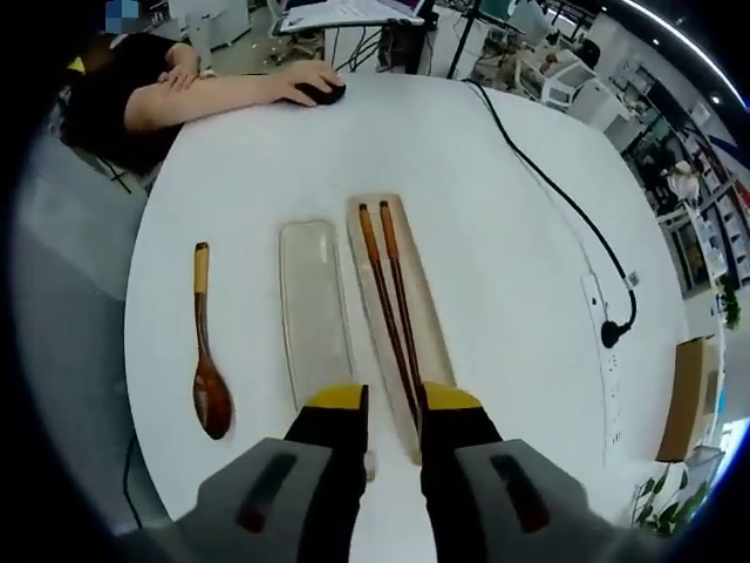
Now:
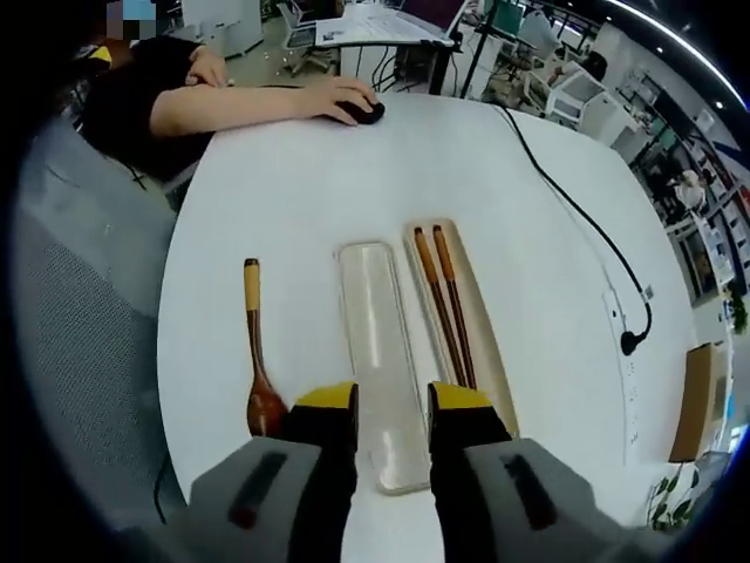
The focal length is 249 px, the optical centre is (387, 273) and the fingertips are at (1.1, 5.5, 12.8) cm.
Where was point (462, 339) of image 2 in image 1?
[404, 321]
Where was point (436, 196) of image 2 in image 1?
[390, 170]
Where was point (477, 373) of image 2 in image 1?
[420, 358]
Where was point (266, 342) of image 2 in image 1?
[211, 323]
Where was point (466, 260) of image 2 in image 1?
[411, 239]
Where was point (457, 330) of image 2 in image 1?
[399, 311]
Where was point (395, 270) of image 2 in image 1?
[336, 248]
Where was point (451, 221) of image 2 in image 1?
[398, 196]
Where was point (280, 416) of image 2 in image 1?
[220, 396]
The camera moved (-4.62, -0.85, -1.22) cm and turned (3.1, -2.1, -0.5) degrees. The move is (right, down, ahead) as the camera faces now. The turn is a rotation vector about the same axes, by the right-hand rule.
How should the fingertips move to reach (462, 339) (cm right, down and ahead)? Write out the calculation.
Match in image 1: (404, 321)
Lens distortion: too large to triangulate
Depth by eye ≈ 20.9 cm
Right of the camera ≈ 6.6 cm
Down from the camera ≈ 5.9 cm
Offset = (right, down, depth) − fingertips = (6.6, 5.9, 20.9) − (1.1, 5.5, 12.8) = (5.5, 0.4, 8.1) cm
Would closing now pinch that exact spot? no
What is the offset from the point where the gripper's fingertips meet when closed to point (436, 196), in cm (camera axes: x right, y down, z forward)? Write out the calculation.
Match in image 1: (390, 170)
Lens distortion: too large to triangulate
Depth by eye ≈ 28.5 cm
Right of the camera ≈ 5.9 cm
Down from the camera ≈ -9.3 cm
Offset = (right, down, depth) − fingertips = (5.9, -9.3, 28.5) − (1.1, 5.5, 12.8) = (4.8, -14.8, 15.7) cm
Would closing now pinch that exact spot? no
